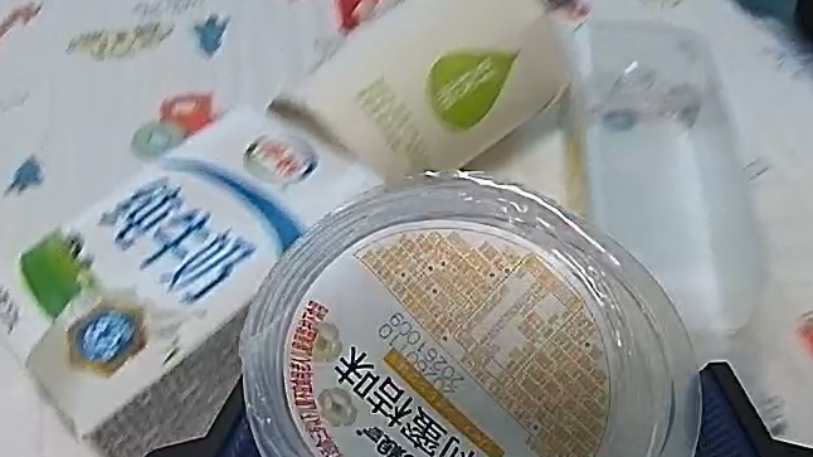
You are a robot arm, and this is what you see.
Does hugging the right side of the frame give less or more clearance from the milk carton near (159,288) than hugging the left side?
more
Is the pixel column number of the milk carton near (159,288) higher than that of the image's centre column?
no
